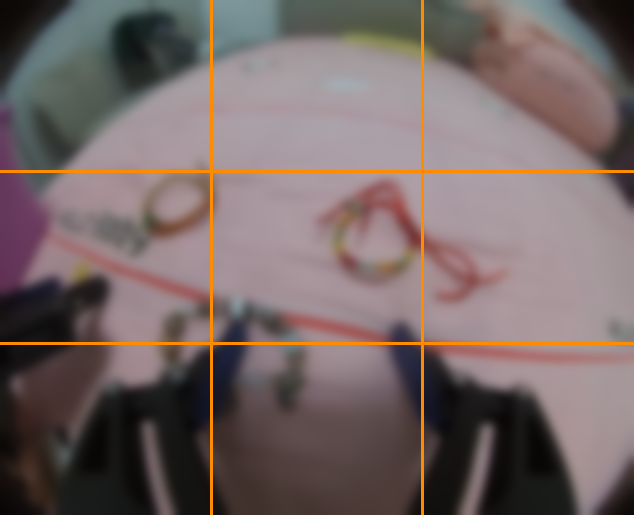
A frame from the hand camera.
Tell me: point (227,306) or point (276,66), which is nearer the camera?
The nearer one is point (227,306).
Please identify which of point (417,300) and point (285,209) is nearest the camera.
Point (417,300) is nearer the lens.
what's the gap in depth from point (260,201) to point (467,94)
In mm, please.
Around 230 mm deeper.
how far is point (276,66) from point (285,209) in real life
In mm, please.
That's roughly 497 mm.
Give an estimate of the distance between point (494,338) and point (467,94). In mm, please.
They're about 592 mm apart.
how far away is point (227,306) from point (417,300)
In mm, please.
That's roughly 94 mm.
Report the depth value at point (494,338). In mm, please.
Depth: 103 mm.
